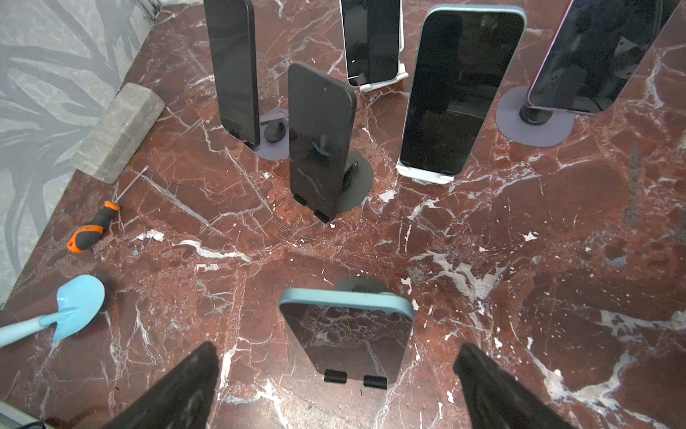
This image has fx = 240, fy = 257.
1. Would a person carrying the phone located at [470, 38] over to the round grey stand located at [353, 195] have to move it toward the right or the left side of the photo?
left
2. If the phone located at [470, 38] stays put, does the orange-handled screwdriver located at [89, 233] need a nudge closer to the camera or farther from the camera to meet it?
closer
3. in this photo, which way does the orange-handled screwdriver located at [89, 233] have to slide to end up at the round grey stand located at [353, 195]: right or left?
right
